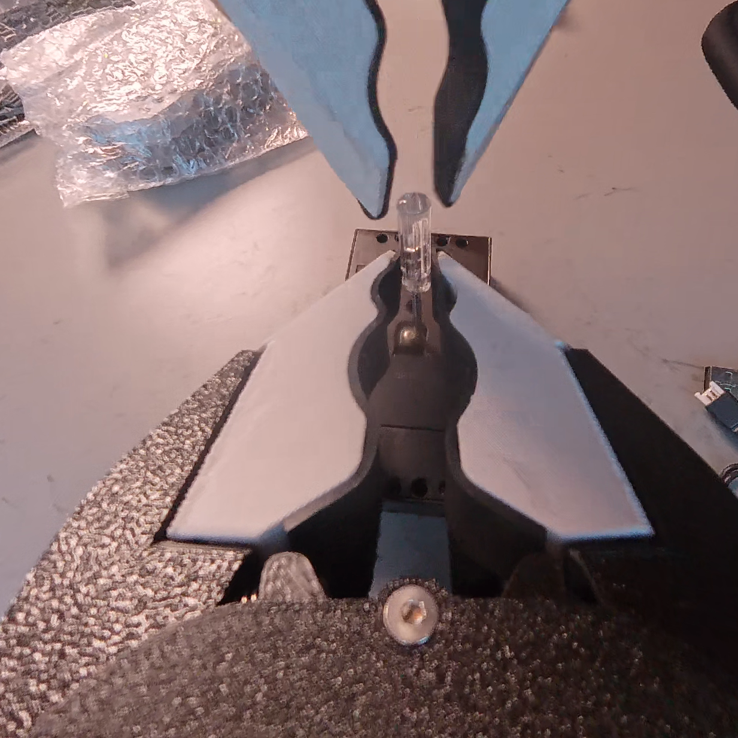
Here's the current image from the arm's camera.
> Is the spot at pixel 547,677 farther from the camera than the spot at pixel 668,342, or is it the other way around? Answer in a sentence.
It's the spot at pixel 668,342.
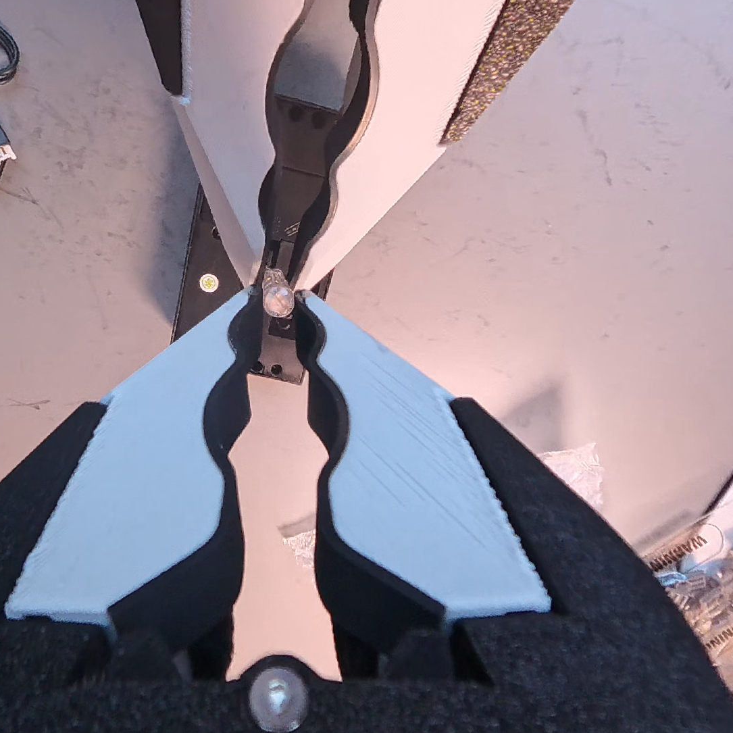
> Is the spot at pixel 155,244 farther from the camera than the spot at pixel 499,332, or is it the other way around? Answer in a sentence.
It's the spot at pixel 499,332.
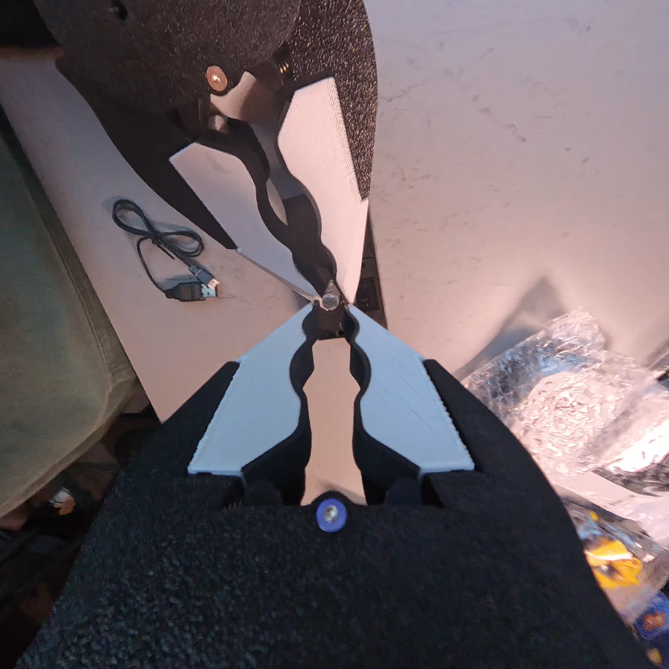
> Is the spot at pixel 89,562 farther from the camera than the spot at pixel 27,260, or is it the other way around? Answer in a sentence.
It's the spot at pixel 27,260.
